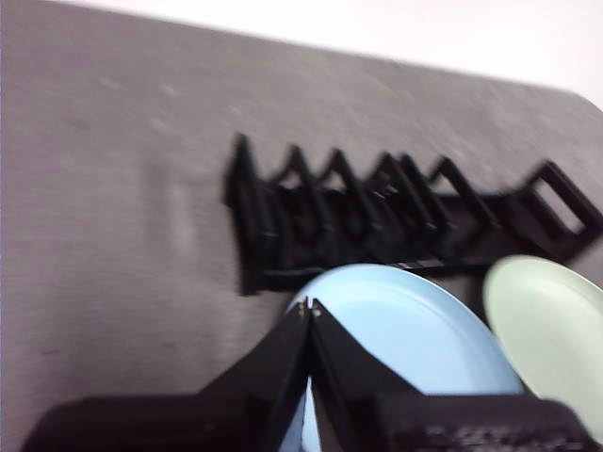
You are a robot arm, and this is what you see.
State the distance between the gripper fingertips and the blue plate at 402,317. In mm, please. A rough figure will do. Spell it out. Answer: Two hundred eighty-four millimetres.
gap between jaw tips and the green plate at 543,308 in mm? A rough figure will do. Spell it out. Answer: Four hundred four millimetres.
